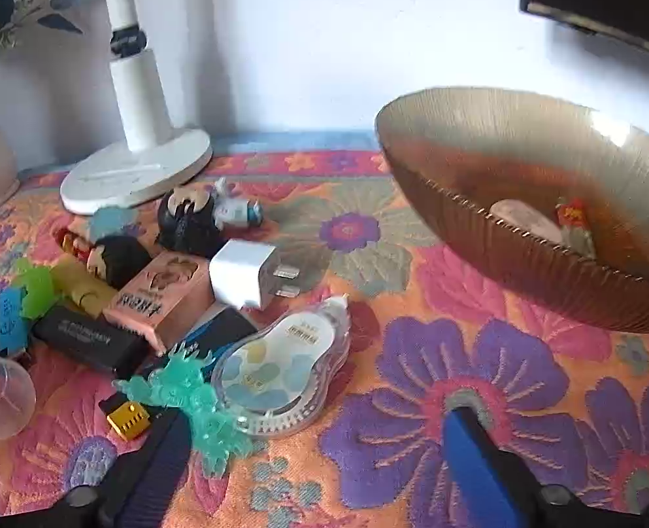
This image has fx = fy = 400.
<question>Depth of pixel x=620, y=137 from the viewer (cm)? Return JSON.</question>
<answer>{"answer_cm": 27.2}</answer>
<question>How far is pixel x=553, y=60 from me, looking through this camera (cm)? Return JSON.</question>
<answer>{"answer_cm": 36.0}</answer>
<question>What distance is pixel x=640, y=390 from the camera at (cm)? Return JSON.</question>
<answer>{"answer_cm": 15.0}</answer>
